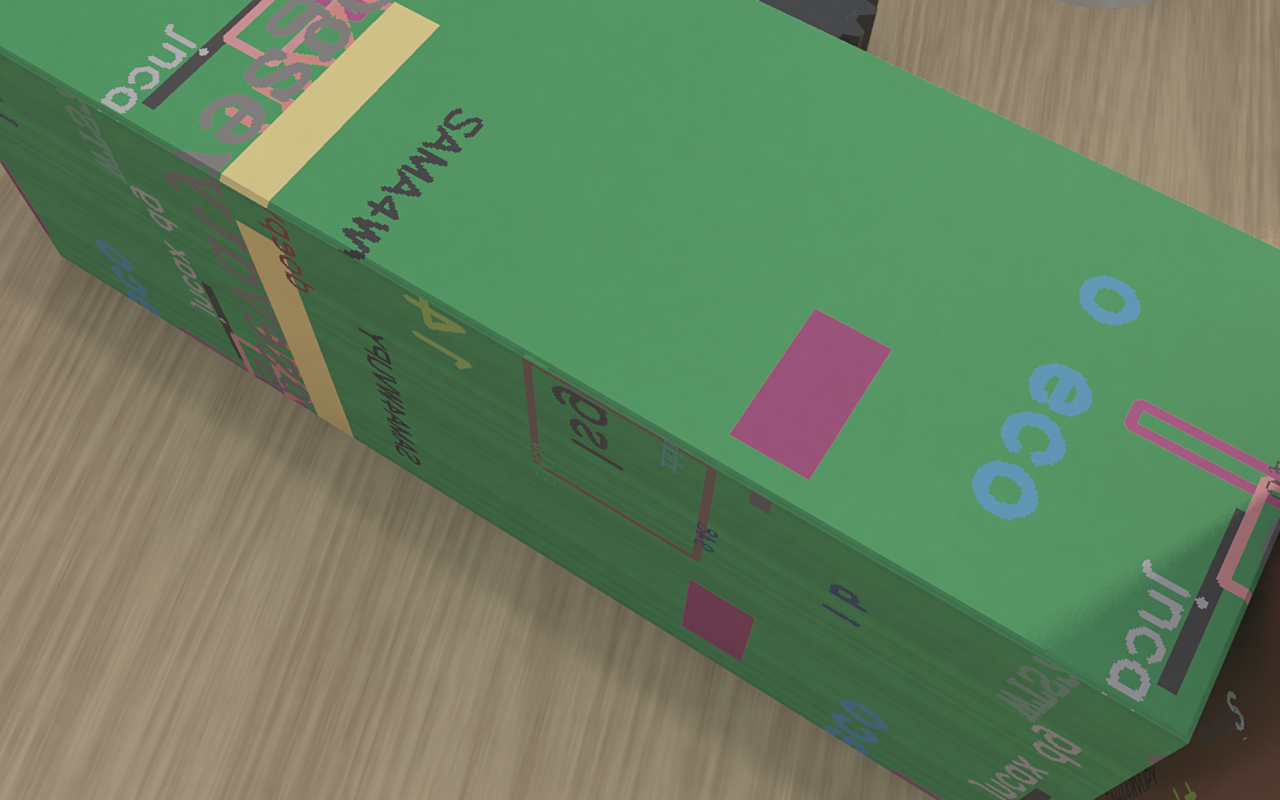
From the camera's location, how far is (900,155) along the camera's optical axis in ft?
0.605

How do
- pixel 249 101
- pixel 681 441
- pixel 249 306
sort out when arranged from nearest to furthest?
pixel 681 441, pixel 249 101, pixel 249 306

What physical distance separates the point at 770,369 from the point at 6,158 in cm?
14.8

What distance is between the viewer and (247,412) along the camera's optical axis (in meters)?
0.244

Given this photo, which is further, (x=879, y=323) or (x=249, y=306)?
(x=249, y=306)

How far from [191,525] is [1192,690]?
16.8cm

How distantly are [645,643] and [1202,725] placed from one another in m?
0.091

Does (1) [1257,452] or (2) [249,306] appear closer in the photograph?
(1) [1257,452]

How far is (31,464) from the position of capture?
0.779 feet

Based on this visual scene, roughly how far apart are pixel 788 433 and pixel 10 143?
0.147 metres

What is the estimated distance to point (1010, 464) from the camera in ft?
0.530

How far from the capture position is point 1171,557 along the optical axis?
0.156 m

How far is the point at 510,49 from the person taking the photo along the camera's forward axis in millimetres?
192

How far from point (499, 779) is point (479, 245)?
0.092 meters

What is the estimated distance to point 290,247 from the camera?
184 mm

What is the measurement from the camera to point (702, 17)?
7.71 inches

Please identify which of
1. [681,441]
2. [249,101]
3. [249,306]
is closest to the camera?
[681,441]

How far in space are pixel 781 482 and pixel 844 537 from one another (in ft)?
0.034

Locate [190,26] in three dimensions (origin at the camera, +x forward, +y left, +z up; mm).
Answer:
(192, 67, 56)

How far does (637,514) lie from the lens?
0.189 metres

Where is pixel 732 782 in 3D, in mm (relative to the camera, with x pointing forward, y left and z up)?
(214, -15, -64)

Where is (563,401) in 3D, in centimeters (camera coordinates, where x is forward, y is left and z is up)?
(17.2, 1.0, 0.0)
